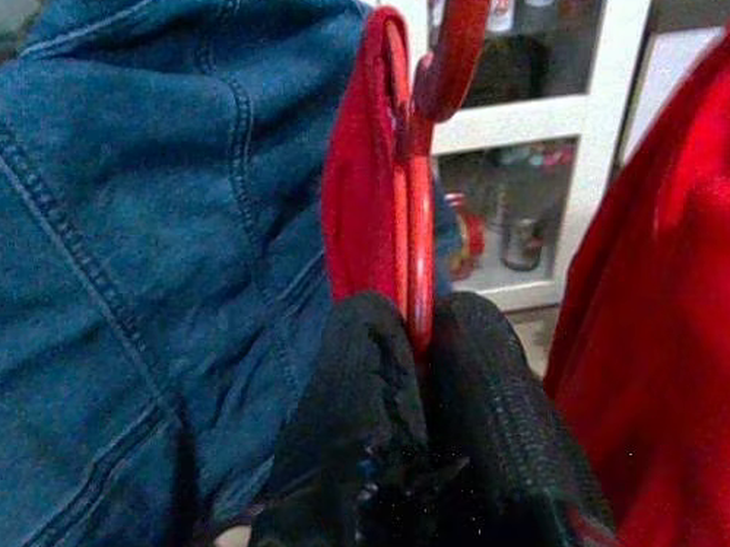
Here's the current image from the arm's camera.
pixel (x=238, y=86) observed depth: 24.5cm
pixel (x=136, y=75) observed depth: 21.4cm
pixel (x=104, y=67) observed depth: 20.6cm
pixel (x=29, y=257) observed depth: 21.3cm
pixel (x=508, y=209) observed depth: 98.6cm
